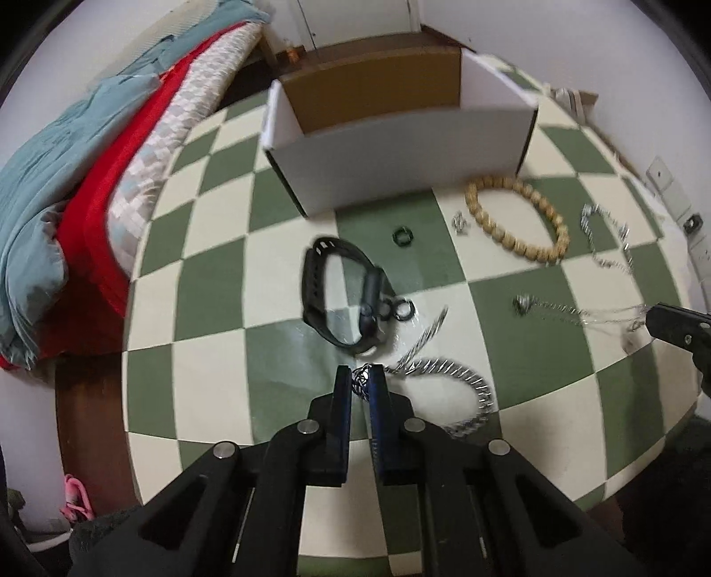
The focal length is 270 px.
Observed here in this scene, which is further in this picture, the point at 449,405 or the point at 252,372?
the point at 252,372

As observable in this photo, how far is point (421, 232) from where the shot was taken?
17.6cm

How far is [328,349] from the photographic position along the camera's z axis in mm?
161

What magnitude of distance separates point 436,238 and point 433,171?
0.049 m

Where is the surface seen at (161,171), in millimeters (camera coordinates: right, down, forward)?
(-328, -217, 328)

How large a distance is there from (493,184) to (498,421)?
16.5 cm

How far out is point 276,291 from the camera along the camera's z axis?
0.181 m

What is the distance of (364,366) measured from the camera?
150 mm

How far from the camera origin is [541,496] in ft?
0.142

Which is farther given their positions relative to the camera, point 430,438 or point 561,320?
point 561,320

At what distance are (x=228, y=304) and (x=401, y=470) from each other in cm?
16.8

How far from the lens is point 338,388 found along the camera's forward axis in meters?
0.103

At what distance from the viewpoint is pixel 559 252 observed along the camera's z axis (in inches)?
5.81

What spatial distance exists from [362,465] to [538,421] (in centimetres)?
10.5

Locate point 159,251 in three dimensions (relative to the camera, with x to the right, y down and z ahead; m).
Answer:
(-0.208, -0.052, 0.227)

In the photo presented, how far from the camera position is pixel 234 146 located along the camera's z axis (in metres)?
0.264

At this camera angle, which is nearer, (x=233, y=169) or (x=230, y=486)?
(x=230, y=486)
